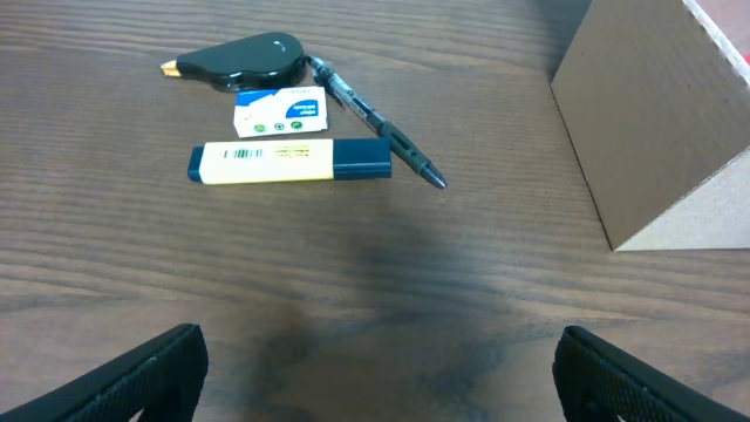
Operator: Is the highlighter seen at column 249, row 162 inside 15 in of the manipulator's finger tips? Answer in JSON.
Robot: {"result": true}
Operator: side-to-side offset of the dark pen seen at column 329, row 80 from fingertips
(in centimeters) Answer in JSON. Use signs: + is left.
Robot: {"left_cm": 3.3}
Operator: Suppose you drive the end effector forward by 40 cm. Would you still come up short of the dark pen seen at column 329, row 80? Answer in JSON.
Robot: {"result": false}
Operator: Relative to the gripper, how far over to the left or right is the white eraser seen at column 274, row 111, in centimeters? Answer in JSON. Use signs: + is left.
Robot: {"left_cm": 6.3}
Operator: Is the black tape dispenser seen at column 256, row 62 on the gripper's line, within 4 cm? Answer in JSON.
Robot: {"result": false}
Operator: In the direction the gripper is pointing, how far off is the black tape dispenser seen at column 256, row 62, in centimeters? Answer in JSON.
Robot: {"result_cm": 20.1}
